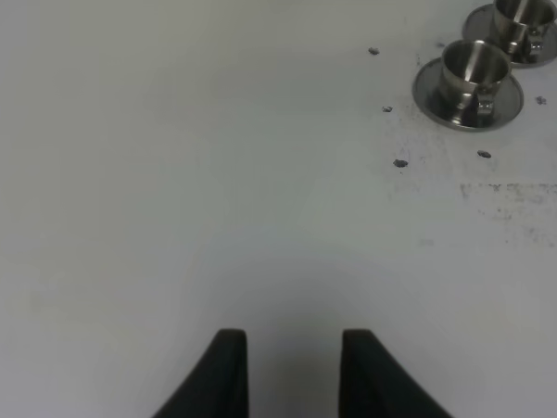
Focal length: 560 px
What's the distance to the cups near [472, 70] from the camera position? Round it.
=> The camera is 49 cm from the cups near [472, 70].
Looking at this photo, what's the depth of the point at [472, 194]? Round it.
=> Roughly 45 cm.
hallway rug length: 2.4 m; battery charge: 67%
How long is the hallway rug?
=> 2.4 m
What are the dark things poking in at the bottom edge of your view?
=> Most likely your gripper's fingers
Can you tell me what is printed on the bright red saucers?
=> The saucers aren't red; they're silvery metal.
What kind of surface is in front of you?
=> It is a smooth, pale surface with some dark specks and scuff marks.
